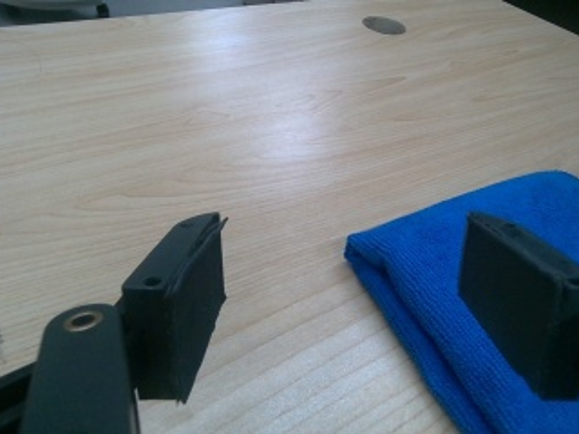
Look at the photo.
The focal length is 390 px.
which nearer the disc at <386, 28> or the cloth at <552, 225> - the cloth
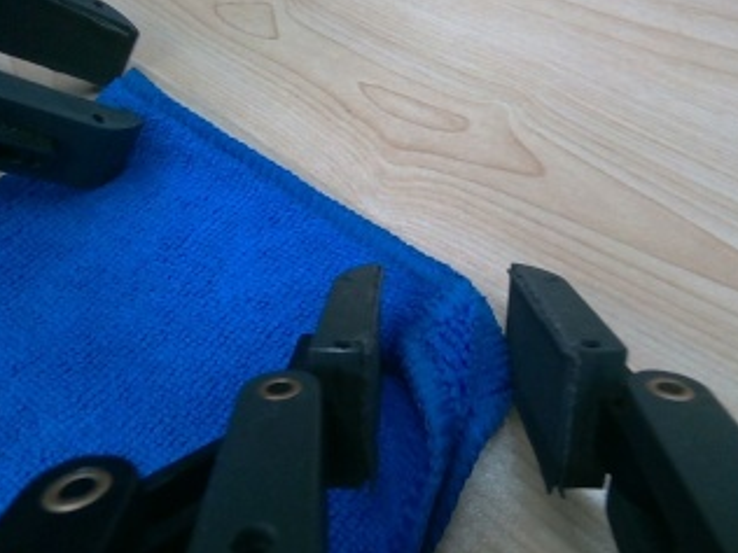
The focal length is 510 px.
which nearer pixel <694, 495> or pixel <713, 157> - pixel <694, 495>
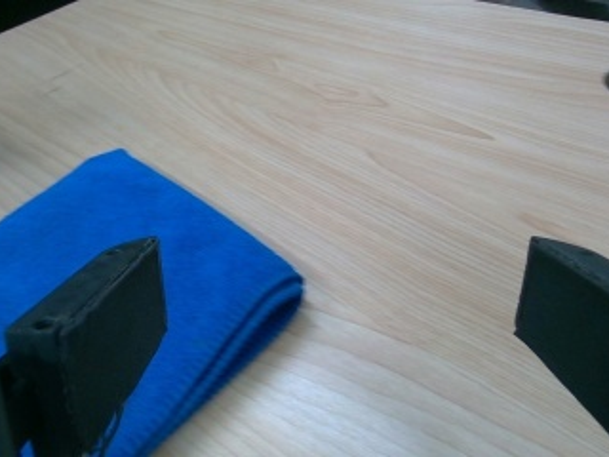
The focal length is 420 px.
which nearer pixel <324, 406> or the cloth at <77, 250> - pixel <324, 406>
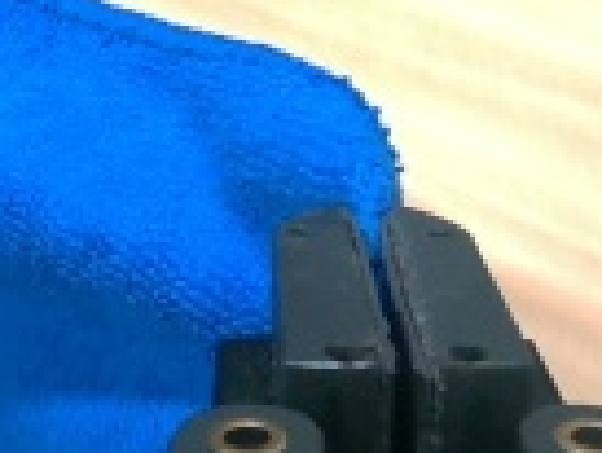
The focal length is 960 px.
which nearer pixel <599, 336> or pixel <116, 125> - pixel <116, 125>
